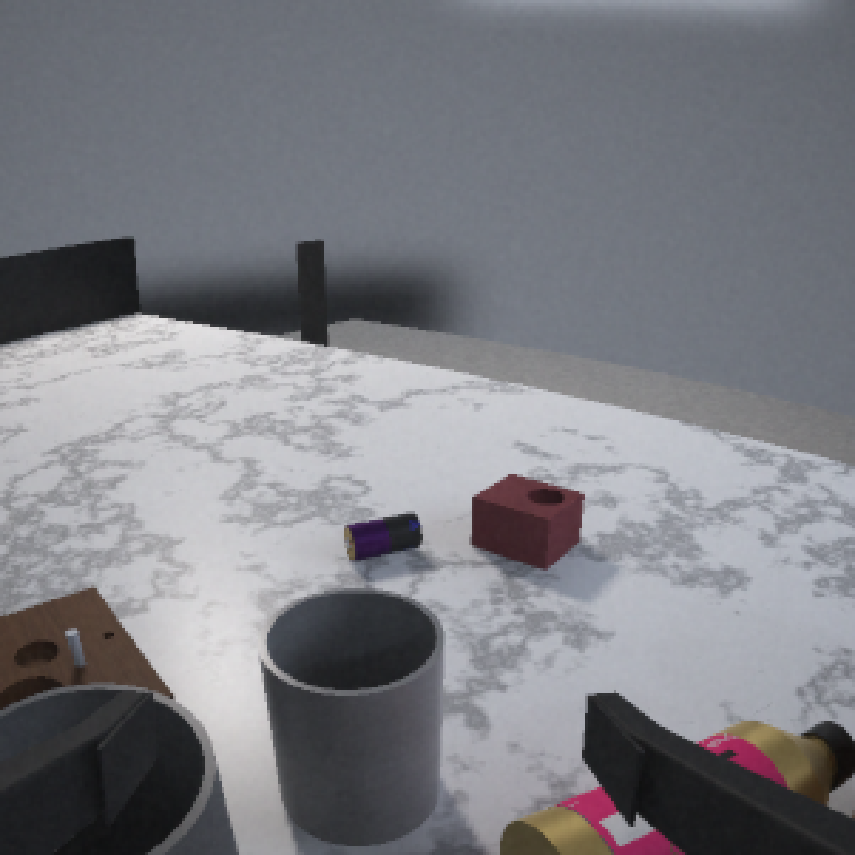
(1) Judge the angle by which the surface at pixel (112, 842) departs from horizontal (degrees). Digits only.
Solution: 90
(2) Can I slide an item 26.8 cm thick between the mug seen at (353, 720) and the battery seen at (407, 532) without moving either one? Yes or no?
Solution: no
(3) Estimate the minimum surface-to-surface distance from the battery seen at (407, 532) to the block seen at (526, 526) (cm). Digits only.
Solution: 3.6
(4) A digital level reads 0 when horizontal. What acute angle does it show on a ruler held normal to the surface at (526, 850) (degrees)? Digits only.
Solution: 0
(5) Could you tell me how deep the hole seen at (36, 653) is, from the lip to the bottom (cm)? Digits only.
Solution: 0.7
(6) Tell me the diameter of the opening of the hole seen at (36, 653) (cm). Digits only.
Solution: 2.5
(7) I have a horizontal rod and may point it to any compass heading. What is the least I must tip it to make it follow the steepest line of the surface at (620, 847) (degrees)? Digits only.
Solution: 14
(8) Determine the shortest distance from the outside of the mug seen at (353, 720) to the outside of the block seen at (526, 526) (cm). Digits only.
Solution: 16.3
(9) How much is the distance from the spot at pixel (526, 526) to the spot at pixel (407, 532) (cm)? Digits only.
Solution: 8.2
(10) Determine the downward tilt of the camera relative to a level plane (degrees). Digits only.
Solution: 19
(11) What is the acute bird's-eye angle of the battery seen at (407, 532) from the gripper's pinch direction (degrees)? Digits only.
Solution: 21
